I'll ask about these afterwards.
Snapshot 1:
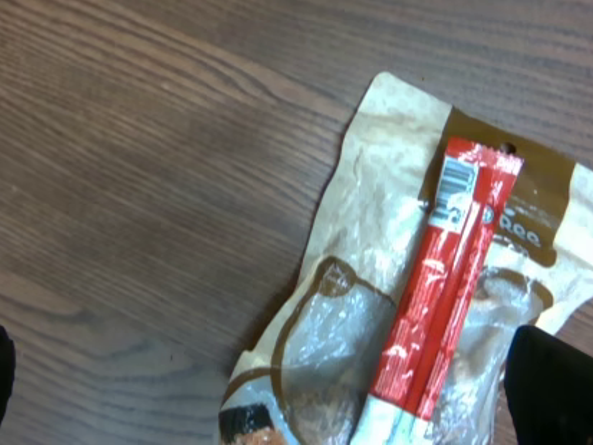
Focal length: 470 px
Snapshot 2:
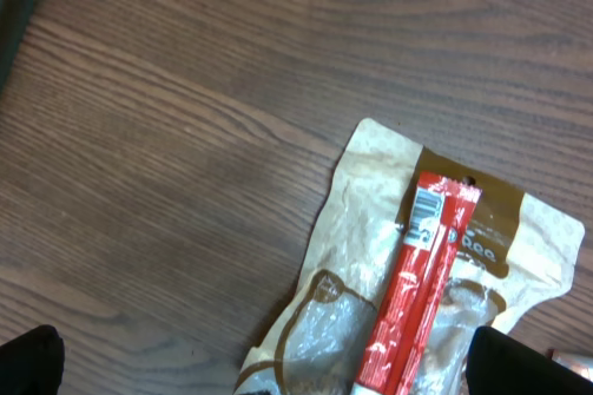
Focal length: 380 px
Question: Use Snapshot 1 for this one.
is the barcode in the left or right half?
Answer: right

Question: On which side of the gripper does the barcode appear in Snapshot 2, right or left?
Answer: right

